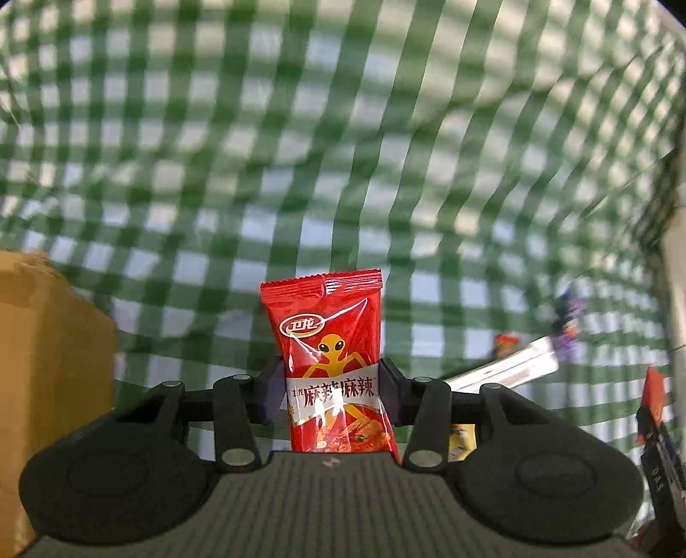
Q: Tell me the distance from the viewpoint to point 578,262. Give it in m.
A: 0.384 m.
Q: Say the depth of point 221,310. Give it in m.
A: 0.282 m.
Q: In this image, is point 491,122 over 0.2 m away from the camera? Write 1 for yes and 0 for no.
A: 1
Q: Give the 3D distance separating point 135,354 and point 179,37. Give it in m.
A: 0.335 m.
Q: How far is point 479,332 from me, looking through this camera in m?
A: 0.314 m.
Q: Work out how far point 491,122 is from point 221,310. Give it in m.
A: 0.372 m.
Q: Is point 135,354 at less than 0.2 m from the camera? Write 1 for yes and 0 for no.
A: 0
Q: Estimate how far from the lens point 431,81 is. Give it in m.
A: 0.282 m.
